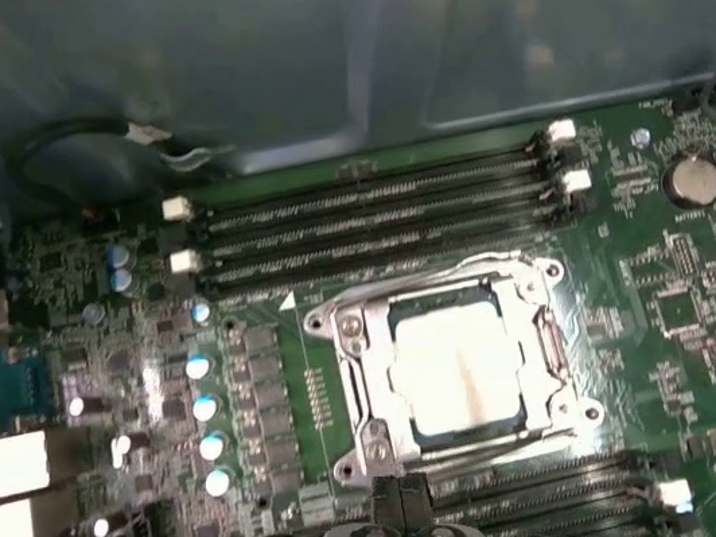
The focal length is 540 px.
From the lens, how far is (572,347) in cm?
20.3

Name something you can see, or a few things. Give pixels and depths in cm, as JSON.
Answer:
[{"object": "green motherboard", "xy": [692, 298], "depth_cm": 20.8}, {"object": "cpu", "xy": [455, 362], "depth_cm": 19.4}]

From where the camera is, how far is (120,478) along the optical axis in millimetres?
192

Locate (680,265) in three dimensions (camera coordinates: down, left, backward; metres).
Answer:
(-0.001, -0.130, -0.211)

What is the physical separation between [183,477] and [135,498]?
1.9cm

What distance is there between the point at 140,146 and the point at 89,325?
73mm

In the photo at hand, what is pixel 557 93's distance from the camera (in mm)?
209

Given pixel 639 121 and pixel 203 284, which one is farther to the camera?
pixel 639 121

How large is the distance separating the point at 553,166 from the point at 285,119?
0.103 m

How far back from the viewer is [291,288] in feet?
0.680

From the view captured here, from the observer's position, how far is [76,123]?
0.517 feet

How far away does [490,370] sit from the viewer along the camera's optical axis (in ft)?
0.636

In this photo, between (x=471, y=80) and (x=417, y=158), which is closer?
(x=471, y=80)

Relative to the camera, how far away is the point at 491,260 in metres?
0.208

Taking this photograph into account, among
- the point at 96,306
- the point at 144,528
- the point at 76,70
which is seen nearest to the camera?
the point at 76,70

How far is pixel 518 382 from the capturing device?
7.61 inches

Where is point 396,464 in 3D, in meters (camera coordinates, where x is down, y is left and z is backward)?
(0.071, -0.014, -0.191)

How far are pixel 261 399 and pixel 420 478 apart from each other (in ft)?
0.236
